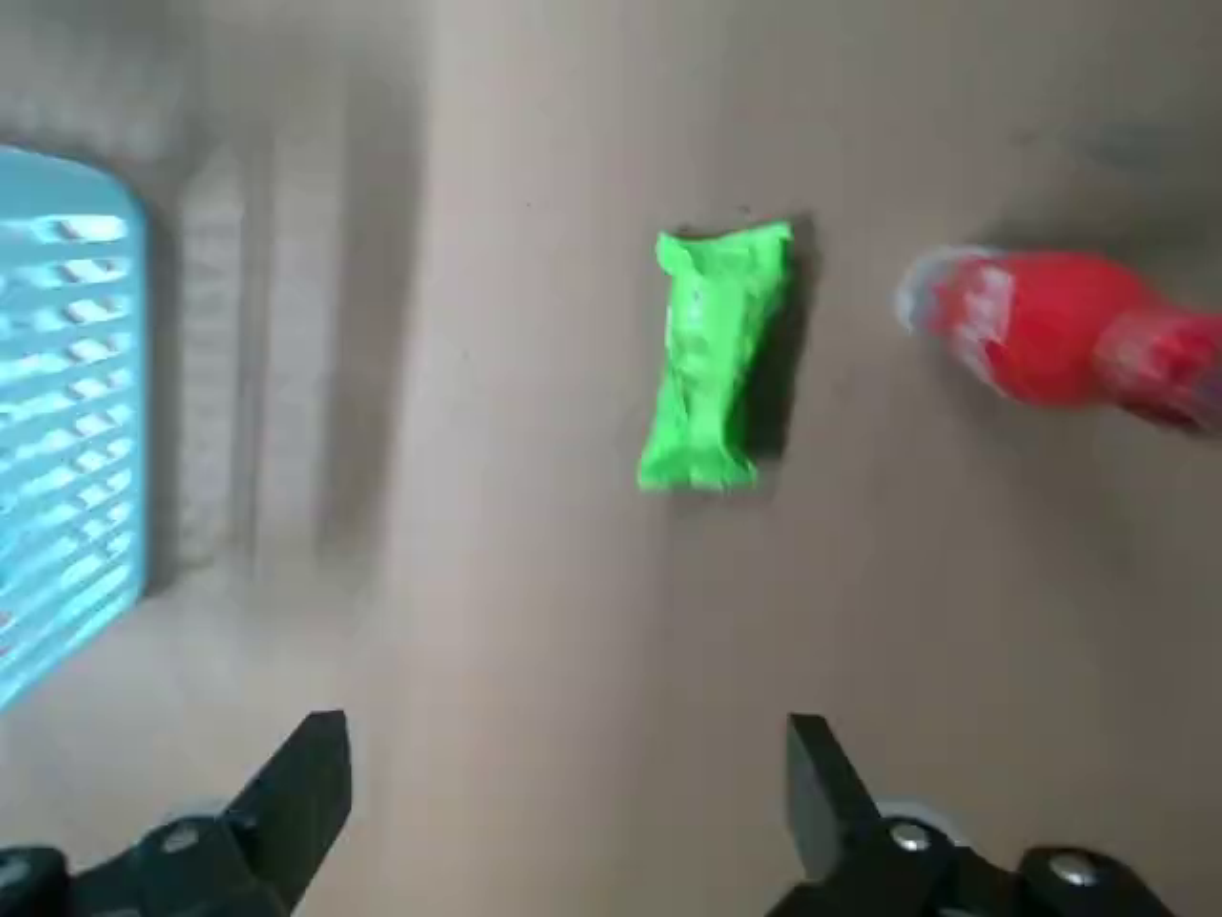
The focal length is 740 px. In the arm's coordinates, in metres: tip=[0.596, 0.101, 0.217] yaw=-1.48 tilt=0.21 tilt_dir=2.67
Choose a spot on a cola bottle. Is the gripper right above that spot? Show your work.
Cola bottle: pixel (1070, 354)
Spot straight below the gripper: (645, 451)
Offset right in the picture ≈ 0.135 m
Offset up in the picture ≈ 0.064 m
Picture right, in the arm's axes = (cos(yaw), sin(yaw)) = (cos(-1.48), sin(-1.48)) = (0.091, -0.996)
Picture up, in the arm's axes = (-sin(yaw), cos(yaw)) = (0.996, 0.091)
Move = offset right × picture right + offset up × picture up = 0.135 × (0.091, -0.996) + 0.064 × (0.996, 0.091) = (0.076, -0.129) m
New position = tip + move = (0.596, 0.101) + (0.076, -0.129) = (0.672, -0.028) m
Distance to move = √(0.076² + (-0.129)²) = 0.150 m
Lined up (within 0.02 m)? 0.150 ≥ 0.02, so no
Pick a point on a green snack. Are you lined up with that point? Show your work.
Green snack: pixel (715, 358)
Spot straight below the gripper: (645, 451)
Offset right in the picture ≈ 0.031 m
Offset up in the picture ≈ 0.047 m
Picture right, in the arm's axes = (cos(yaw), sin(yaw)) = (cos(-1.48), sin(-1.48)) = (0.091, -0.996)
Picture up, in the arm's axes = (-sin(yaw), cos(yaw)) = (0.996, 0.091)
Move = offset right × picture right + offset up × picture up = 0.031 × (0.091, -0.996) + 0.047 × (0.996, 0.091) = (0.050, -0.027) m
New position = tip + move = (0.596, 0.101) + (0.050, -0.027) = (0.646, 0.074) m
Distance to move = √(0.050² + (-0.027)²) = 0.057 m
Lined up (within 0.02 m)? 0.057 ≥ 0.02, so no
